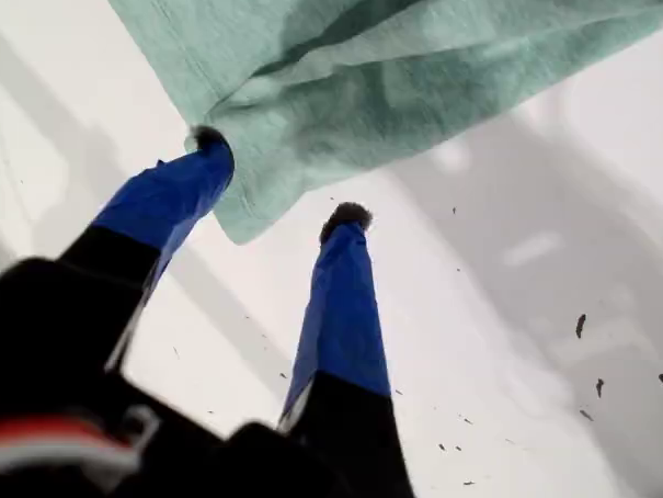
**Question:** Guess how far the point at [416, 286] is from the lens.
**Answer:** 23.7 centimetres

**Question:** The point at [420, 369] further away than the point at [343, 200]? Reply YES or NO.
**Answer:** YES

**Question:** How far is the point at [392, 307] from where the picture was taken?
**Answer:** 25.1 centimetres

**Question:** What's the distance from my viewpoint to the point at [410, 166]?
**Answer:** 20.6 centimetres

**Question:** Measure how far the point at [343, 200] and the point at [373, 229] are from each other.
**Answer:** 1.8 centimetres

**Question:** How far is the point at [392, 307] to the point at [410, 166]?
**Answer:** 7.4 centimetres

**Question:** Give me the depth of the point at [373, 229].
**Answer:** 23.1 centimetres

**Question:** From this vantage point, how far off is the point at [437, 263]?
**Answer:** 22.5 centimetres

